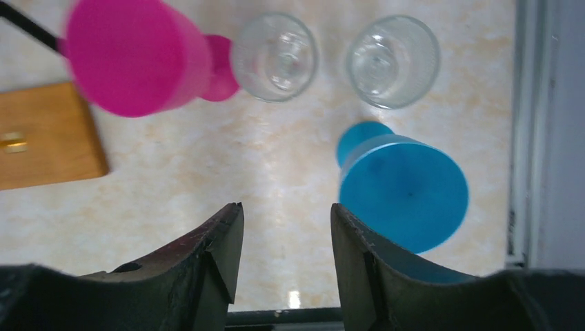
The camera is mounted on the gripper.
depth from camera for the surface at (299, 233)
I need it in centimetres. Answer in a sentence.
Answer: The surface at (299, 233) is at a depth of 39.4 centimeters.
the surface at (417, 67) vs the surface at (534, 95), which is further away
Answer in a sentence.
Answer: Given the surface at (417, 67) and the surface at (534, 95), the farther one from the lens is the surface at (534, 95).
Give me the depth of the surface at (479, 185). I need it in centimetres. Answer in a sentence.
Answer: Relative to the camera, the surface at (479, 185) sits at a depth of 35.4 centimeters.
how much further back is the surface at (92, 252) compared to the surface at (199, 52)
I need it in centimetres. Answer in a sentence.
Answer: Seen from the camera, the surface at (92, 252) lies further off than the surface at (199, 52) by about 22.6 centimeters.
